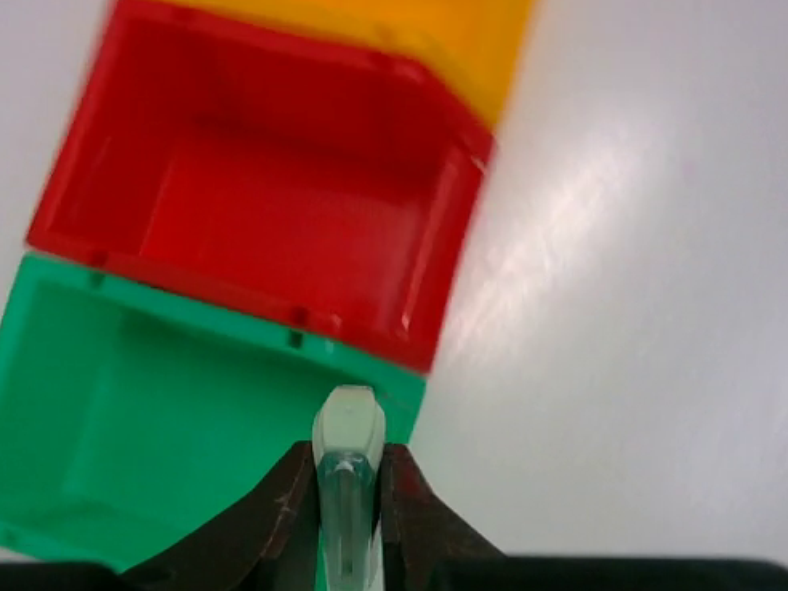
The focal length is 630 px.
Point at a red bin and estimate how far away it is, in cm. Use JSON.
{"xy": [271, 204], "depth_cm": 33.8}
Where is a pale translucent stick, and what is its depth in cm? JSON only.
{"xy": [345, 524], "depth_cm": 13.6}
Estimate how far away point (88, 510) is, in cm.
31.0
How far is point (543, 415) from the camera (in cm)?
31.9
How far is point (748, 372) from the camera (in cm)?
31.4
